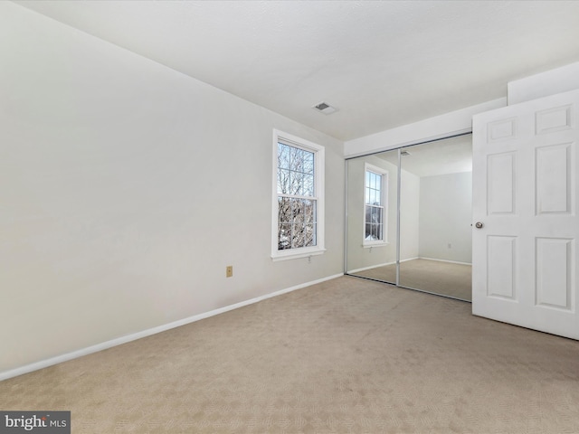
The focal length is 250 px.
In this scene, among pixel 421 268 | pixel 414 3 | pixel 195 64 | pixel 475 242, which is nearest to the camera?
pixel 414 3

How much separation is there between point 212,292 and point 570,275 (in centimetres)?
319

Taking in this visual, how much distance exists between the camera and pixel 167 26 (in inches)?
69.0

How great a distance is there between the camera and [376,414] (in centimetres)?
125

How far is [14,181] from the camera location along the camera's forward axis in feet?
5.12

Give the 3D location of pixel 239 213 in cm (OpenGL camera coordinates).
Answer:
(-56, 4, -276)

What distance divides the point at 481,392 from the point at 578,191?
189 cm

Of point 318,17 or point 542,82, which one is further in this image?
point 542,82

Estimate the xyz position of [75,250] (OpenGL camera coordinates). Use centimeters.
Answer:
(-152, -24, -176)

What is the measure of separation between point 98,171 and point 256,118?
1.70 metres

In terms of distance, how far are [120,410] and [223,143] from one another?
7.30 feet

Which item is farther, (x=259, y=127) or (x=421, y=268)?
(x=421, y=268)

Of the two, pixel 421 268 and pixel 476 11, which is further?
pixel 421 268

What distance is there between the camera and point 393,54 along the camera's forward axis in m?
2.03

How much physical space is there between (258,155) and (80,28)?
1734 mm

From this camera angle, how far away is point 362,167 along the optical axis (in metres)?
4.18

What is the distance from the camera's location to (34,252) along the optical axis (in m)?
1.62

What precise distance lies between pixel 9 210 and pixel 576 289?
13.8 ft

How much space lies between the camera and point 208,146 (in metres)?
2.48

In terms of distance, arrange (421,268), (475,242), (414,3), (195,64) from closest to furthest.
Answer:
(414,3), (195,64), (475,242), (421,268)

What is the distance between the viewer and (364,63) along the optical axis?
7.04 ft

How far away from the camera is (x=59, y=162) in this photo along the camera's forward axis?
67.3 inches

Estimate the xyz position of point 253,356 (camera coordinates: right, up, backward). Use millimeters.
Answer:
(-257, -1007, -1784)
